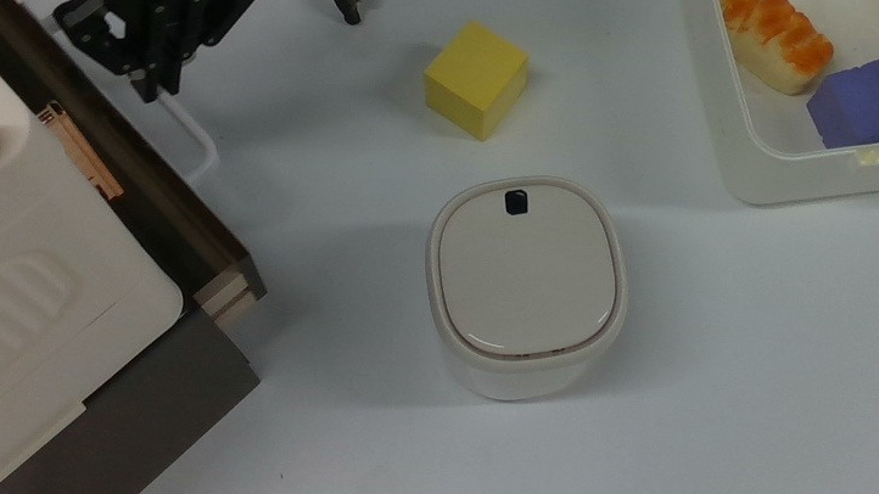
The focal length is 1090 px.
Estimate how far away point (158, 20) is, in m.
0.659
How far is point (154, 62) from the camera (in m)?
0.702
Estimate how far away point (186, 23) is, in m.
0.683
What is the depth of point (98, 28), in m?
0.652
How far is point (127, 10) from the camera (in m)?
0.647
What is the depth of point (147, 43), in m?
0.674
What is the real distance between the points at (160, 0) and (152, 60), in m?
0.058
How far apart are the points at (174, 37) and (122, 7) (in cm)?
7.2
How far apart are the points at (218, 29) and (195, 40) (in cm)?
1.8
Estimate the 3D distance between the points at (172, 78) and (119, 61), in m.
0.055
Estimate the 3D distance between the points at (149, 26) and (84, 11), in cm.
3.8
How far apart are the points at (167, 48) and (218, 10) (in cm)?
4.4
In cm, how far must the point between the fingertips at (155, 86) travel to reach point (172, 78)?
2.3
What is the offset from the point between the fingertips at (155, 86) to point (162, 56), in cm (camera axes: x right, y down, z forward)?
1.1, -2.0, -1.8
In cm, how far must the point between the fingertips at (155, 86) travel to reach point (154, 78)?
3.0
